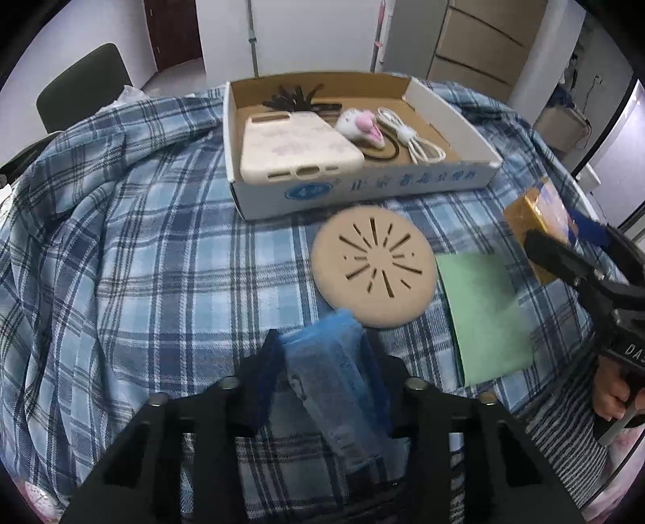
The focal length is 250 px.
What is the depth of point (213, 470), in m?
0.042
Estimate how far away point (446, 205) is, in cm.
19.3
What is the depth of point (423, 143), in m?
0.205
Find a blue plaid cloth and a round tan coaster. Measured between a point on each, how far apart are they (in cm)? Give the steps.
Blue plaid cloth: at (137, 282), depth ≈ 14.3 cm
Round tan coaster: at (373, 263), depth ≈ 14.5 cm
Difference across the image ≈ 16.4 cm
Depth difference = 14.5 - 14.3 = 0.2 cm
Distance = √(difference across the image² + depth difference²) = √(16.4² + 0.2²) = 16.4 cm
